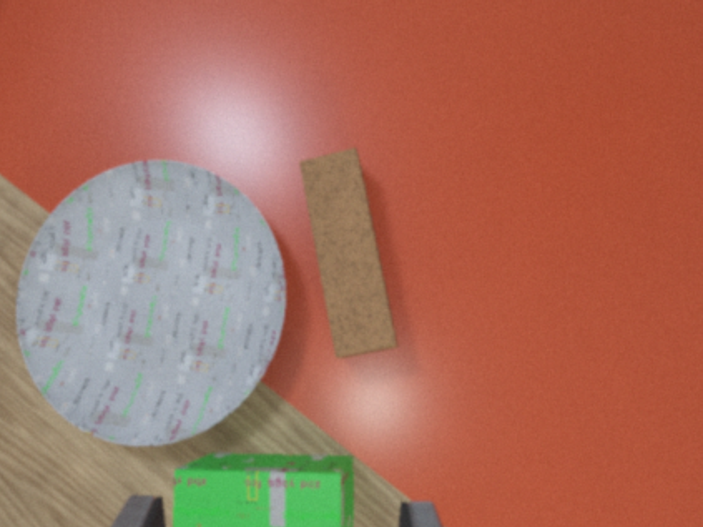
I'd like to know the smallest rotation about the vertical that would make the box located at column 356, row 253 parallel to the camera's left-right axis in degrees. 79
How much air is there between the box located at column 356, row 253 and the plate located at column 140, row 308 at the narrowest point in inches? 1.1
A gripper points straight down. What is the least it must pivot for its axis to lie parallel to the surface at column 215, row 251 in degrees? 90
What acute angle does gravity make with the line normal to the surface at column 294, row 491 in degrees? 0
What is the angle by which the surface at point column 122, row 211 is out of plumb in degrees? 62
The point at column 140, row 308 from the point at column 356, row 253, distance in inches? 7.4
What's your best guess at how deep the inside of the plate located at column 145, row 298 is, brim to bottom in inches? 1.0
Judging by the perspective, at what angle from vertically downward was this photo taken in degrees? 13
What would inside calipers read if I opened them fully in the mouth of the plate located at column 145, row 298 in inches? 8.6
